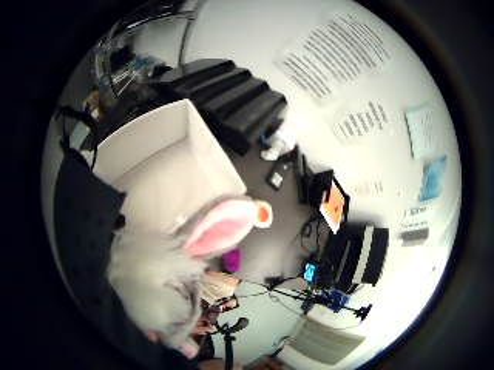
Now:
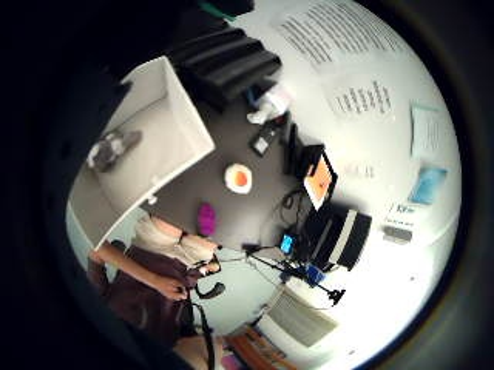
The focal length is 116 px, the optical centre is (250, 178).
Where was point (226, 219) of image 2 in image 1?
[249, 254]
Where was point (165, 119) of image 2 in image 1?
[189, 160]
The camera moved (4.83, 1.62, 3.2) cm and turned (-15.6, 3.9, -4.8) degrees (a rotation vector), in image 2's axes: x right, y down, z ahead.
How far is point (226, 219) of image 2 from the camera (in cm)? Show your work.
In image 1: (249, 254)
Lens distortion: too large to triangulate
Estimated depth ~ 49.4 cm
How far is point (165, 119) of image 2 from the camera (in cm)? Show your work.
In image 1: (189, 160)
Lens distortion: too large to triangulate
Estimated depth ~ 31.2 cm
